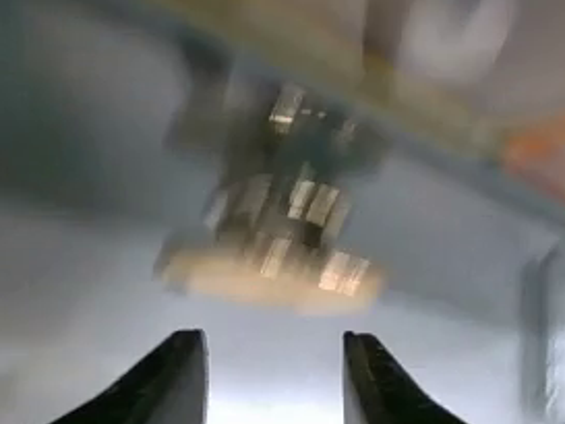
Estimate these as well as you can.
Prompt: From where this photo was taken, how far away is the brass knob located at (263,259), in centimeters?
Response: Roughly 13.0 cm.

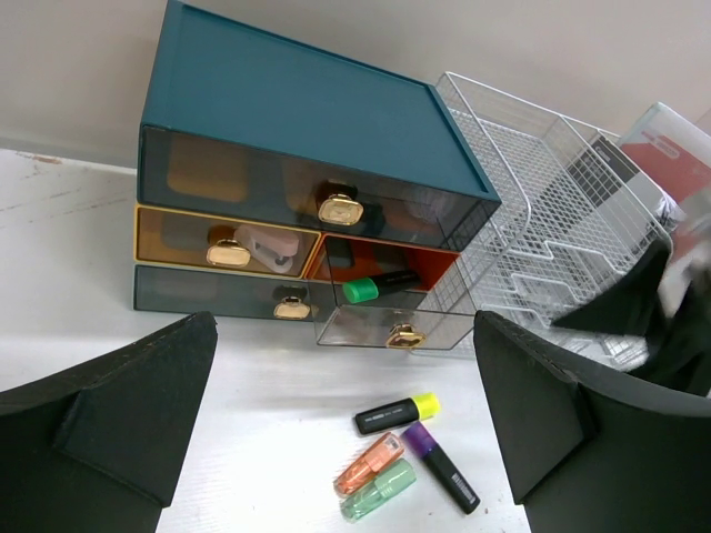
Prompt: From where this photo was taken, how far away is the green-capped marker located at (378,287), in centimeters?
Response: Roughly 47.6 cm.

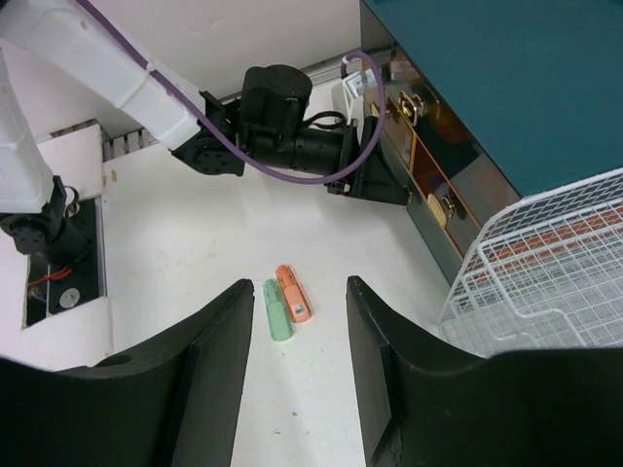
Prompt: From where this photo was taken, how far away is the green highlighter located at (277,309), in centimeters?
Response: Roughly 49.5 cm.

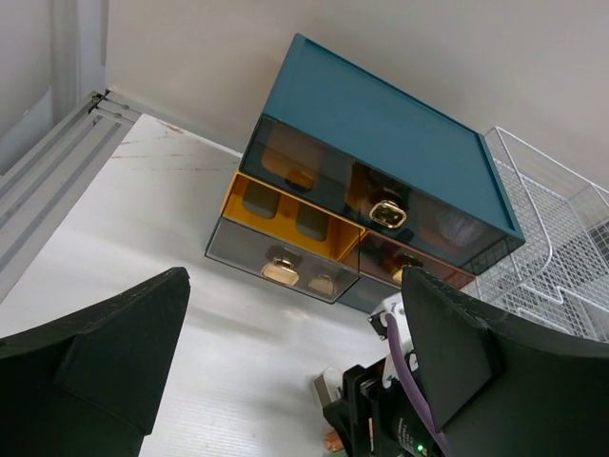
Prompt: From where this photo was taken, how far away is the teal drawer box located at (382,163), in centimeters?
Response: Roughly 38.8 cm.

